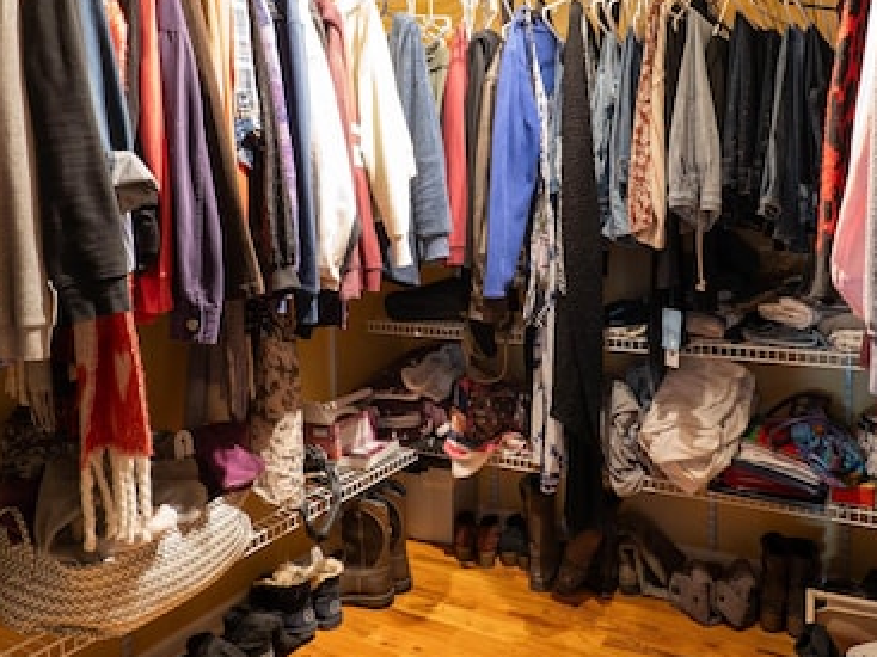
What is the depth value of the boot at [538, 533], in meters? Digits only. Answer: 2.214
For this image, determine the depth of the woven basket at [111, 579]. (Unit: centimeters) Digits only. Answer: 135.2
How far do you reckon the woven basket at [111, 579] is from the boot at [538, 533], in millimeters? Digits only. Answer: 1165
